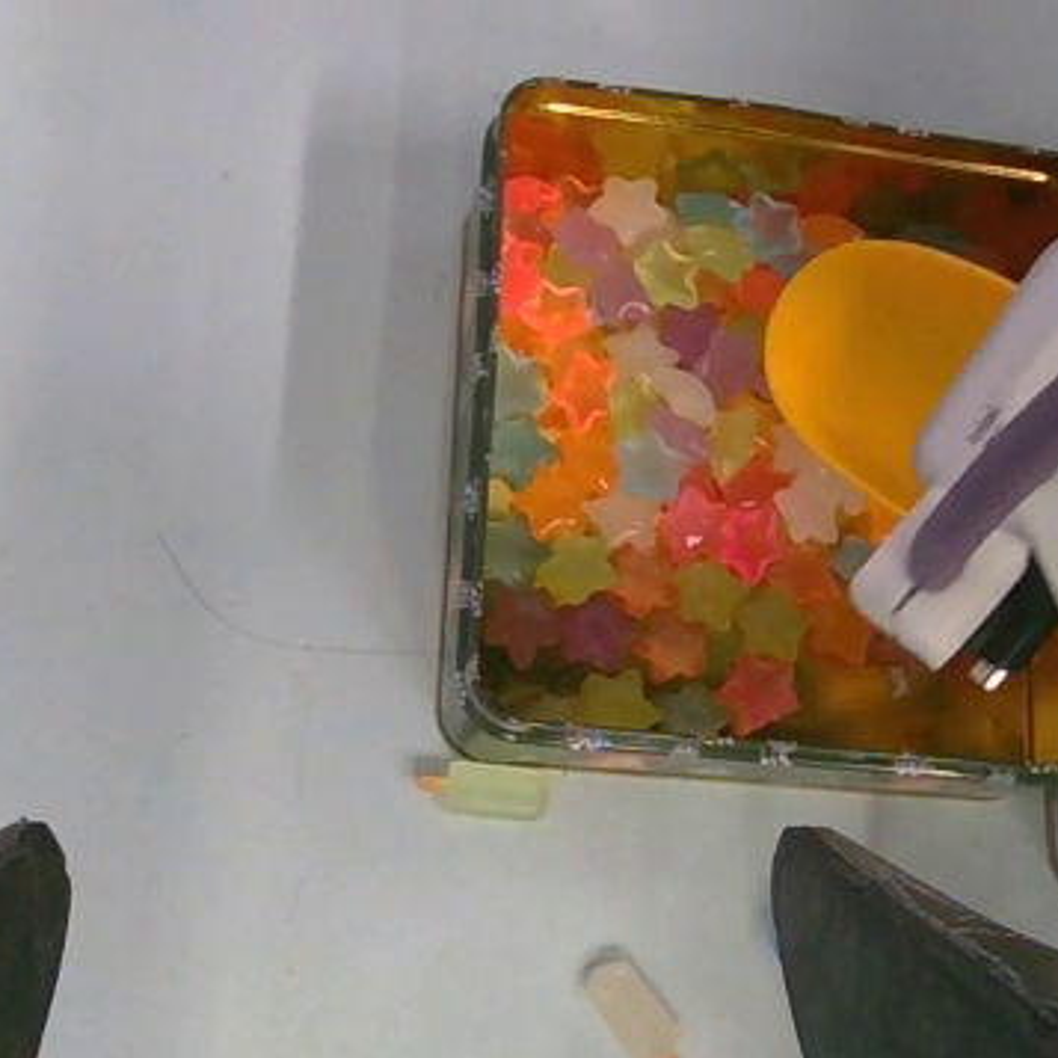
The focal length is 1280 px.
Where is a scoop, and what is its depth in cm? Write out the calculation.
Pixel: (884, 312)
Endpoints: (821, 457), (919, 244)
Size in pixels = √((919 − 821)² + (457 − 244)²) = 234 px
Physical size ≈ 5.7 cm
Depth = focal length × physical size ÷ size in pixels = 1280 × 5.7 ÷ 234 = 31.2 cm
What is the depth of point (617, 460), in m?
0.356
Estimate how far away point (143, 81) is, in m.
0.373
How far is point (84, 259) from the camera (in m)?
0.360
